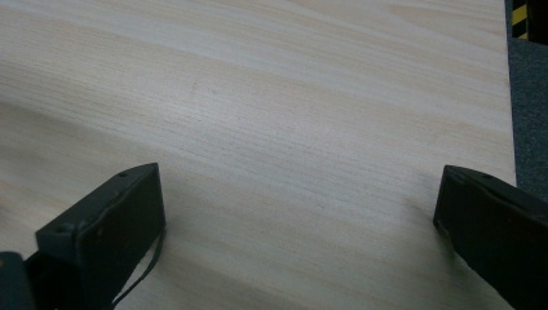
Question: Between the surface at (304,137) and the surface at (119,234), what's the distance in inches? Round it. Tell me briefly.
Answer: I'd say 3in.

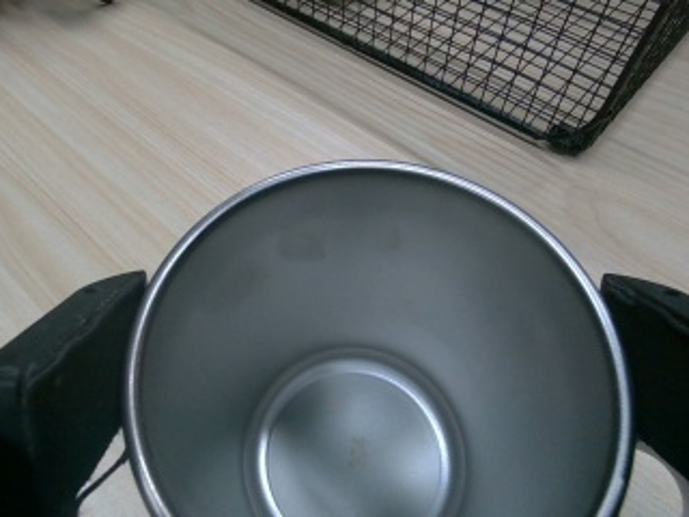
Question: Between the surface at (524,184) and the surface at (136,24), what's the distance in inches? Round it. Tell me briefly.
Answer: I'd say 11in.

